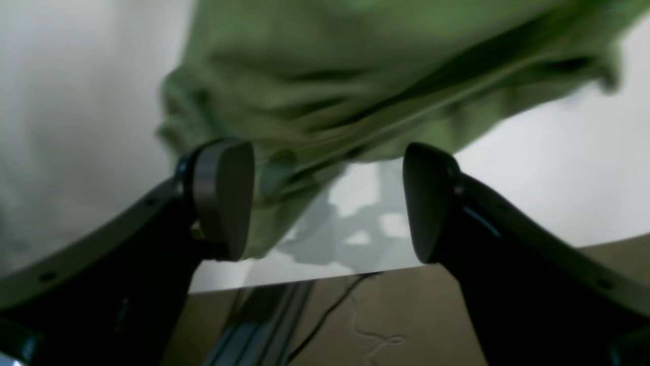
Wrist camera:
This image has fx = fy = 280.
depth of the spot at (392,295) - 103.8 cm
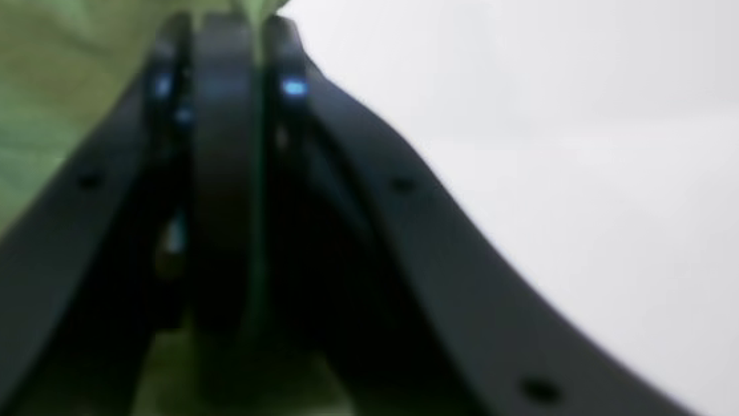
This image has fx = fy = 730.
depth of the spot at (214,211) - 9.1 cm
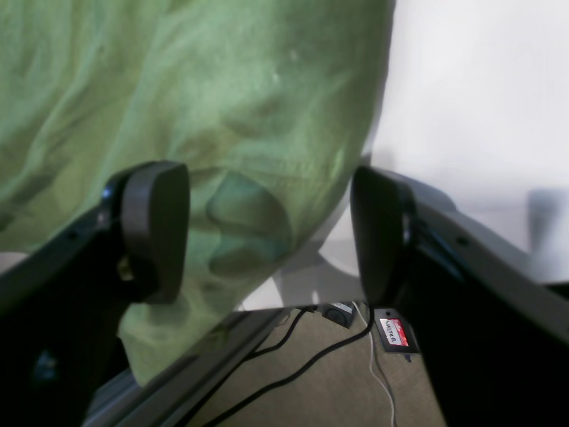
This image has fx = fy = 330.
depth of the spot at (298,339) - 105.4 cm
